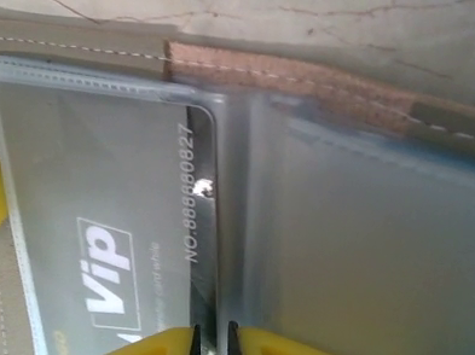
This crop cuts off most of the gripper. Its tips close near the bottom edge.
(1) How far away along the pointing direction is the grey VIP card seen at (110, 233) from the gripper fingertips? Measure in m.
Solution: about 0.019 metres
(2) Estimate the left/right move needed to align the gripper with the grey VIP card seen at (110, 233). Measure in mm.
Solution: 22 millimetres left
